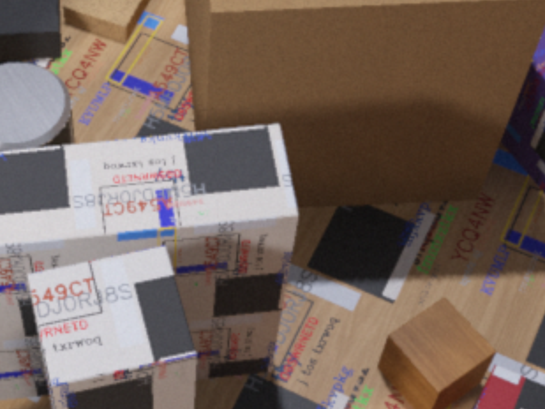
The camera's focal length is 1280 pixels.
the surface at 60,252 depth (from camera): 68.7 centimetres.
closer to viewer the surface at 413,341 vs the surface at 0,198: The surface at 0,198.
the surface at 39,44 distance from lens: 97.7 centimetres.
